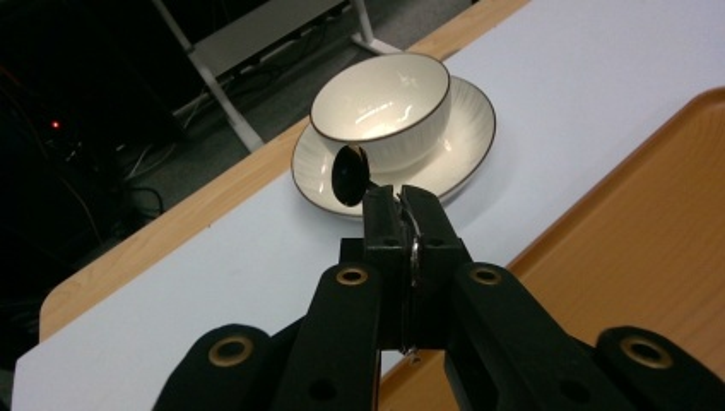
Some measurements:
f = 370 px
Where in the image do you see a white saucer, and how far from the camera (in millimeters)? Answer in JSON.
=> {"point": [465, 146], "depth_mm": 318}
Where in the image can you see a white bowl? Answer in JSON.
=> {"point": [382, 108]}
